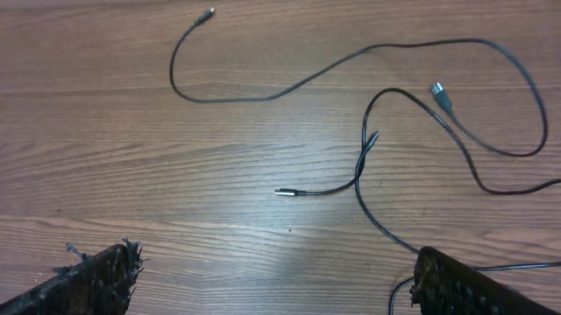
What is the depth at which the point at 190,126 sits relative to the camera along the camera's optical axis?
1.475 feet

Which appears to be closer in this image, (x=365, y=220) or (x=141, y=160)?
(x=365, y=220)

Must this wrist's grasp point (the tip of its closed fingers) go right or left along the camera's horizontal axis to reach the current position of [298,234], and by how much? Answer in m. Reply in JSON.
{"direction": "right", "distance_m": 0.029}

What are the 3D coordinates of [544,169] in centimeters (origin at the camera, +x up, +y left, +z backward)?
(-1.8, -36.7, -38.8)

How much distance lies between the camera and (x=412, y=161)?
1.335 feet

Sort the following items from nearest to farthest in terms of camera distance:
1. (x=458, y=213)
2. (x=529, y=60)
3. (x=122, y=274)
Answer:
(x=122, y=274)
(x=458, y=213)
(x=529, y=60)

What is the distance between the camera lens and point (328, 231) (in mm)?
402

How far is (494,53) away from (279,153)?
357 mm

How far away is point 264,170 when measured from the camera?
42.6 cm

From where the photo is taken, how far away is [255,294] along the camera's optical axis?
0.396 metres

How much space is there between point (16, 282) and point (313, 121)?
0.517 metres

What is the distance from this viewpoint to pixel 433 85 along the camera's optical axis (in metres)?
0.423

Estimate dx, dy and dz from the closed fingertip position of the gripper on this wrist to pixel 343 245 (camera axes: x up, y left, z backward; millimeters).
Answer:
(-90, -91, -302)

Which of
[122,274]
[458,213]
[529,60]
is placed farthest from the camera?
[529,60]

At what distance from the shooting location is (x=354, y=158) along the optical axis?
416 millimetres

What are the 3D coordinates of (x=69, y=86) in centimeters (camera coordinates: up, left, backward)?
(12.1, 35.9, -48.5)

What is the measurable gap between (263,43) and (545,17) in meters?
0.428

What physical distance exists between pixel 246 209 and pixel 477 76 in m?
0.395

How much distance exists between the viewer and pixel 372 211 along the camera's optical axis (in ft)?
1.314

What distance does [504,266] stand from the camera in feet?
1.207

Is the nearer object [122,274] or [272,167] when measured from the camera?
[122,274]

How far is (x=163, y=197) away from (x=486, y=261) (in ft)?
1.523

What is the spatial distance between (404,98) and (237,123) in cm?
25.6

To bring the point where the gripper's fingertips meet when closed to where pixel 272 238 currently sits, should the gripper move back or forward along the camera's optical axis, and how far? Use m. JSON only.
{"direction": "forward", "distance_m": 0.312}

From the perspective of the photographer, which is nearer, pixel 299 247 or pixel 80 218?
pixel 299 247

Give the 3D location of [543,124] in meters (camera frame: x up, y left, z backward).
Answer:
(0.044, -0.376, -0.399)

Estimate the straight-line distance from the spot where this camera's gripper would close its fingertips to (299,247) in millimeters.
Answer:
323
